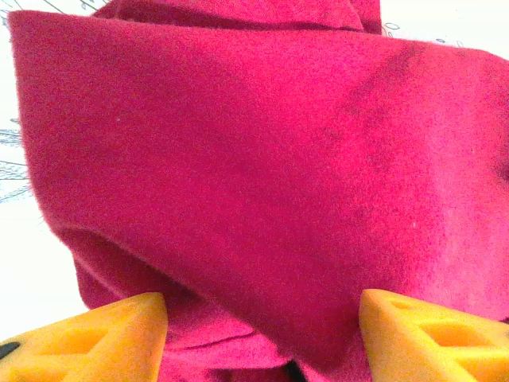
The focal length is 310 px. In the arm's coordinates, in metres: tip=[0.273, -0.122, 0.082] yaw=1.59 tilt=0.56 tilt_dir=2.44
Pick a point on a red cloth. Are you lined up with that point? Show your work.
Red cloth: pixel (257, 161)
Going straight down, the gripper lands at: (263, 304)
Error right in the picture ≈ 0.009 m
Error up in the picture ≈ 0.045 m
Picture right, in the arm's axes = (cos(yaw), sin(yaw)) = (cos(1.59), sin(1.59)) = (-0.019, 1.000)
Picture up, in the arm's axes = (-sin(yaw), cos(yaw)) = (-1.000, -0.019)
Move = error right · picture right + error up · picture up = 0.009 · (-0.019, 1.000) + 0.045 · (-1.000, -0.019) = (-0.045, 0.008) m
Goal = tip + move = (0.273, -0.122) + (-0.045, 0.008) = (0.228, -0.114) m
Distance to move = √((-0.045)² + 0.008²) = 0.046 m
Lined up (within 0.02 m)? 0.046 ≥ 0.02, so no
